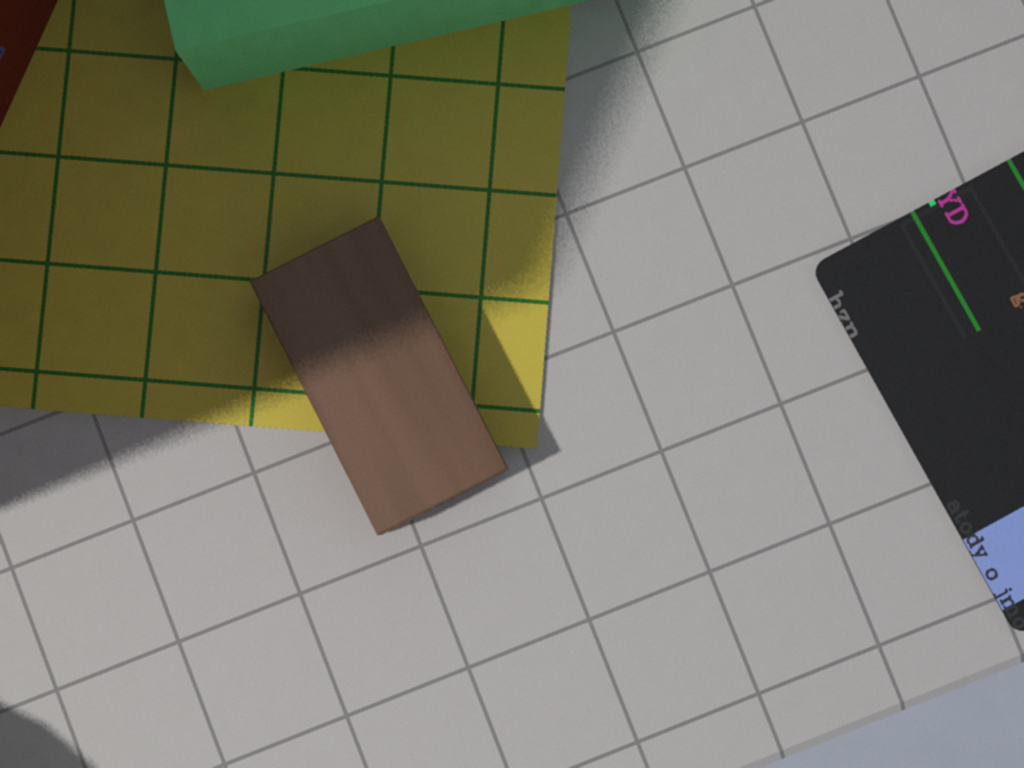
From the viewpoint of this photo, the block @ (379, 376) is 12.9 inches away.
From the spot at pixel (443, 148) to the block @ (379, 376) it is 2.0 inches.
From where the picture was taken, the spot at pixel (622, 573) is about 13.4 inches away.
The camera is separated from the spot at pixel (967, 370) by 13.5 inches.
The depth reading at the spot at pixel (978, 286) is 13.5 inches.
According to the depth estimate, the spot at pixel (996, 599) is 13.3 inches from the camera.
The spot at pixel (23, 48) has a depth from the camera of 13.4 inches.
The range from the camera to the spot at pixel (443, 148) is 13.6 inches.
